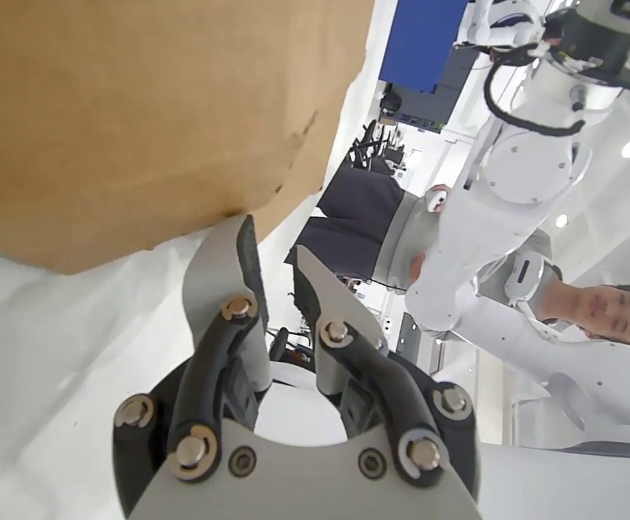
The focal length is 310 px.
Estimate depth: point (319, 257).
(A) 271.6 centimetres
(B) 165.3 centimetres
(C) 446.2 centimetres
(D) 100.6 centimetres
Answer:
(D)
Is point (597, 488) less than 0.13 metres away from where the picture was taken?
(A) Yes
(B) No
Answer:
(B)
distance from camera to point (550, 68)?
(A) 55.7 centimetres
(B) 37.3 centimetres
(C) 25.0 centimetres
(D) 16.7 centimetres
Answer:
(C)
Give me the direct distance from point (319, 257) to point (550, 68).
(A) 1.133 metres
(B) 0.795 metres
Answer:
(B)
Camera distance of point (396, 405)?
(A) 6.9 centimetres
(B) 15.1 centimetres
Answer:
(A)
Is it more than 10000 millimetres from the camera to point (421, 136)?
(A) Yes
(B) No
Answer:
(B)
